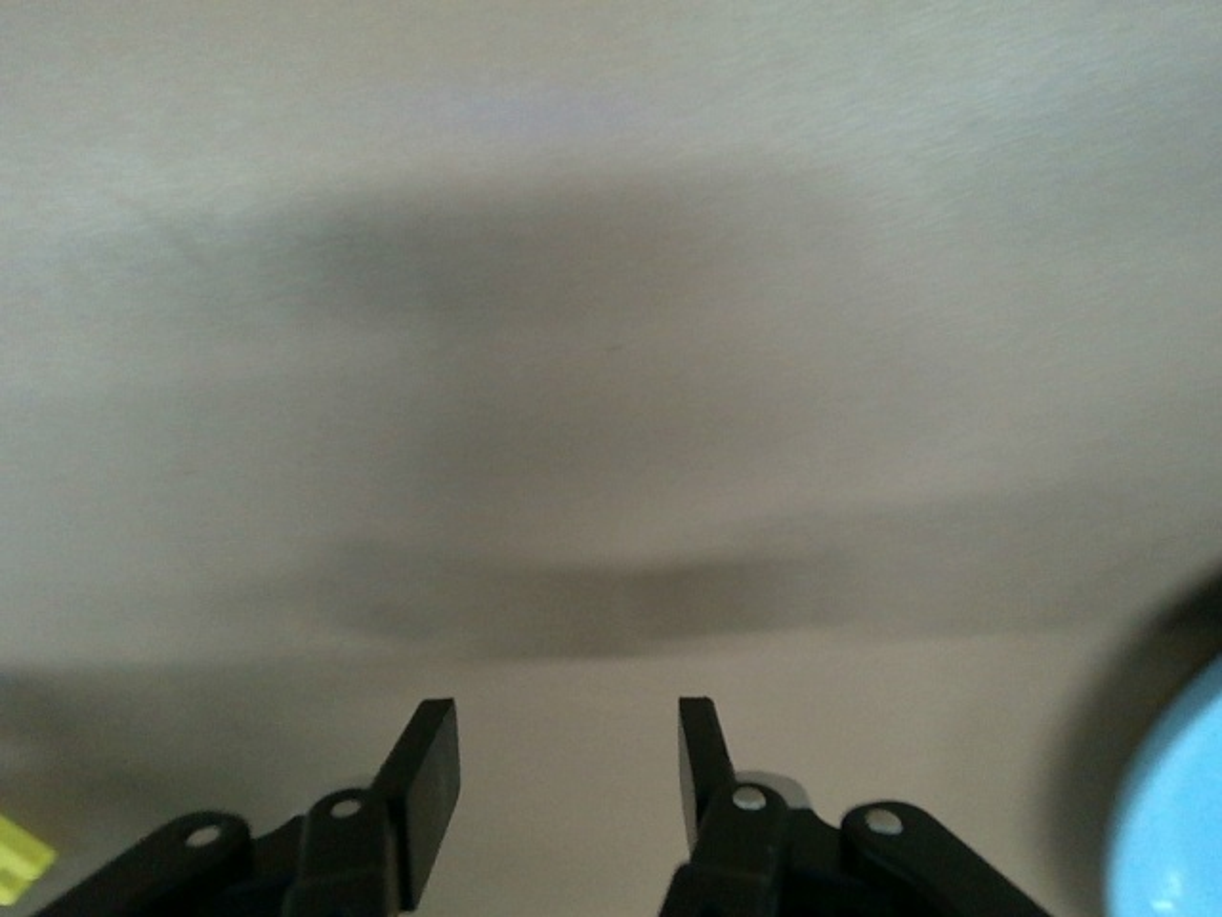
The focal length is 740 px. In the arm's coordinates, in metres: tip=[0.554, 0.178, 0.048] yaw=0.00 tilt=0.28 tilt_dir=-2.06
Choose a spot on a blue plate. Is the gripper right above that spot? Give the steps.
Blue plate: pixel (1182, 824)
Spot straight below the gripper: (598, 611)
Offset right in the image ≈ 0.160 m
Offset up in the image ≈ -0.050 m
Image right, in the arm's axes = (cos(yaw), sin(yaw)) = (cos(0.00), sin(0.00)) = (1.000, 0.000)
Image up, in the arm's axes = (-sin(yaw), cos(yaw)) = (0.000, 1.000)
Move = offset right × image right + offset up × image up = 0.160 × (1.000, 0.000) + (-0.050) × (0.000, 1.000) = (0.160, -0.050) m
New position = tip + move = (0.554, 0.178) + (0.160, -0.050) = (0.714, 0.128) m
Distance to move = √(0.160² + (-0.050)²) = 0.168 m
Lined up (within 0.02 m)? 0.168 ≥ 0.02, so no
